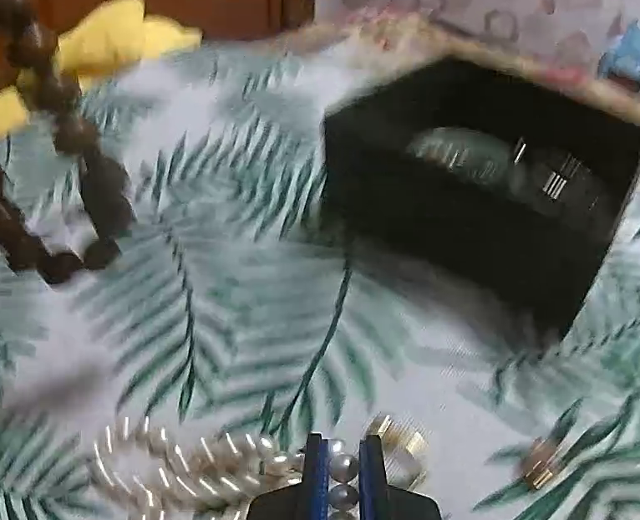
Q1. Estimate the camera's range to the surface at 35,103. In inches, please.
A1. 4.5

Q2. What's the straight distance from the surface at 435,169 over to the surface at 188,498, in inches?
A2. 5.8

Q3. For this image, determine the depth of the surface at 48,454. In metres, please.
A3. 0.160

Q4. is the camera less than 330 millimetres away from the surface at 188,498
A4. Yes.

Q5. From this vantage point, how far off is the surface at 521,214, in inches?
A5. 7.0

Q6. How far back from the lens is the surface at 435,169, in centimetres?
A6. 19.3

